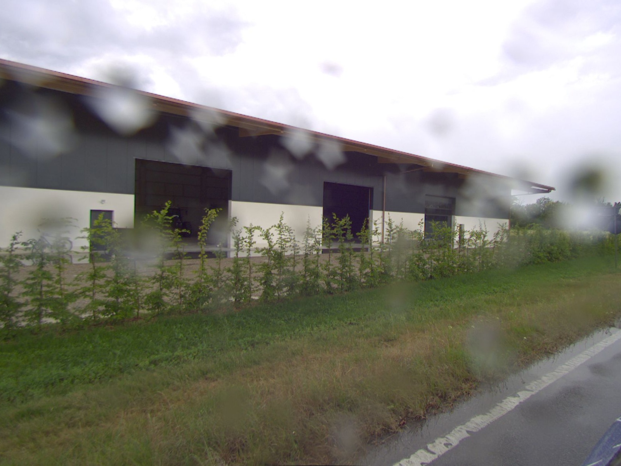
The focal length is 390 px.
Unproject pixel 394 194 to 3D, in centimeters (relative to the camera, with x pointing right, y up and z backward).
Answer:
(800, 351, -3618)

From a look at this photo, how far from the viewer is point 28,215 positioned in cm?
1878

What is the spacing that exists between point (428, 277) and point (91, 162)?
18.0 meters

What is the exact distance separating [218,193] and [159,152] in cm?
2619

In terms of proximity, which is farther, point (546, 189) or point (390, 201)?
point (546, 189)

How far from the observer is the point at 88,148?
796 inches

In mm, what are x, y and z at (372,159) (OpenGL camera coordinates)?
(5494, 6299, -34016)

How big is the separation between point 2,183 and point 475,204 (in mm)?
43657

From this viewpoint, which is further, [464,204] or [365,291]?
[464,204]

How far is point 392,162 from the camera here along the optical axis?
3569 centimetres

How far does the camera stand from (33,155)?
61.6 feet

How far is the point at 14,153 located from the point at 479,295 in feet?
68.1

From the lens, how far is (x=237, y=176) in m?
25.7

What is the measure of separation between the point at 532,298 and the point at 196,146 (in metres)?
20.3

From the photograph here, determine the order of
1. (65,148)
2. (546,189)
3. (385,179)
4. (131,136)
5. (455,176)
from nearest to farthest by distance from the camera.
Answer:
(65,148) → (131,136) → (385,179) → (455,176) → (546,189)

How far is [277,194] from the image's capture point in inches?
1093

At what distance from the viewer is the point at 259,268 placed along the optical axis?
8.07m

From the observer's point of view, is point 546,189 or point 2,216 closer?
point 2,216

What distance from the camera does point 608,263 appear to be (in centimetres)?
1902

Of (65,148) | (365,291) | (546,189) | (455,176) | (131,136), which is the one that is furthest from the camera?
(546,189)

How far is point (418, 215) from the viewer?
38573 millimetres

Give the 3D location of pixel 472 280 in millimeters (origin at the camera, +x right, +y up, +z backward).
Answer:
(5123, -1433, -12078)

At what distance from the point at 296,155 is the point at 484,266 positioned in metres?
17.7
